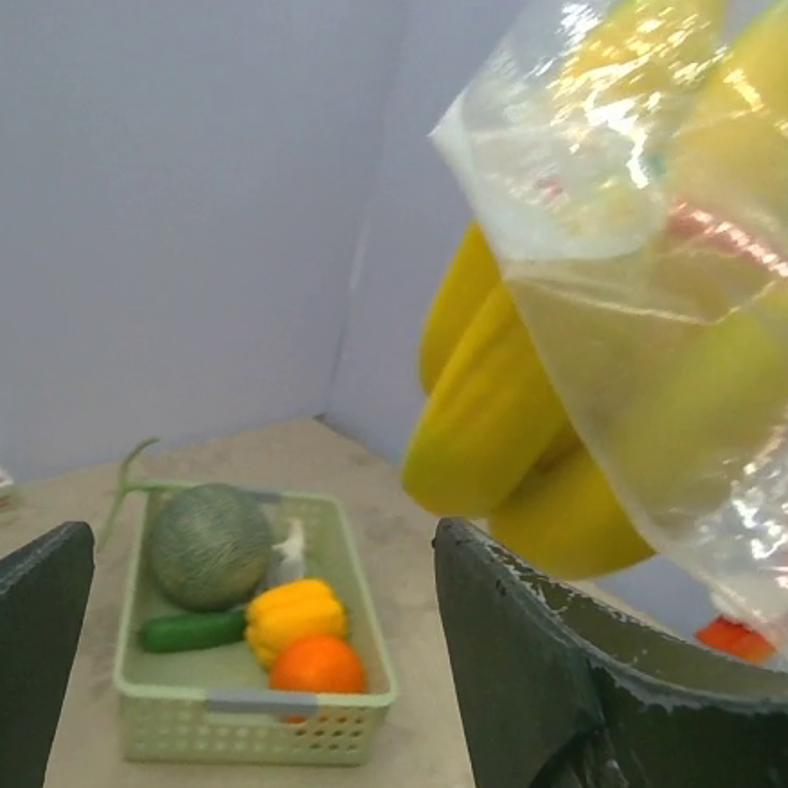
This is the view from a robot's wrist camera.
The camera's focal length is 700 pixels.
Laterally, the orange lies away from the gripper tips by 0.023 m right.
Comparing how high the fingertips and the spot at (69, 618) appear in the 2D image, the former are higher.
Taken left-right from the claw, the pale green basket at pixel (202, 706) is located 0.059 m left.
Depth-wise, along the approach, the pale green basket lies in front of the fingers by 0.097 m.
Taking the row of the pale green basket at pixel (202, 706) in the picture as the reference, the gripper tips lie above it.
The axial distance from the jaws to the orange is 0.147 m.
